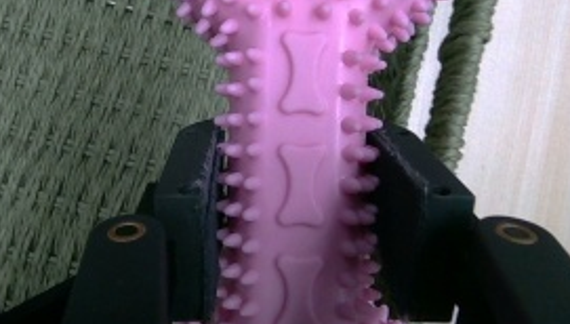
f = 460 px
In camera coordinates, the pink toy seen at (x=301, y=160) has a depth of 7.3cm.
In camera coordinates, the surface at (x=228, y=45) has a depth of 7.4cm.
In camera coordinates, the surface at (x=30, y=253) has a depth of 21.8cm.
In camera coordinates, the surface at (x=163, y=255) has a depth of 6.3cm.
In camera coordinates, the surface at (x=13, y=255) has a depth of 21.7cm.
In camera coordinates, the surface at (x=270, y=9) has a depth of 7.1cm.
